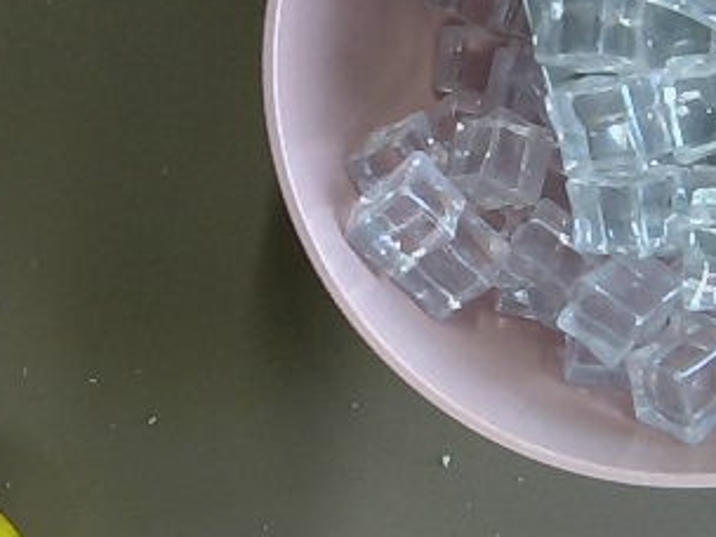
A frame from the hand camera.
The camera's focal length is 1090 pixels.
Is the point at (432, 64) more than 20 cm from where the picture was taken?
A: Yes
B: No
=> A: Yes
Is the point at (403, 52) more than 21 cm from where the picture was taken?
A: Yes
B: No
=> A: Yes
Is the point at (552, 250) more than 18 cm from where the picture was taken?
A: Yes
B: No
=> A: Yes
Is the point at (290, 524) more than 50 cm from where the picture was taken?
A: Yes
B: No
=> B: No
